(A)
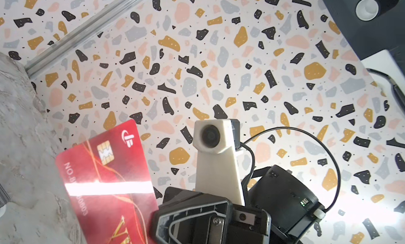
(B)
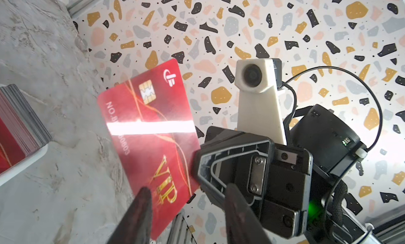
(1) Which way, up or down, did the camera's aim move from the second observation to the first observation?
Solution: Up.
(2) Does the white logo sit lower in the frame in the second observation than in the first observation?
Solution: No.
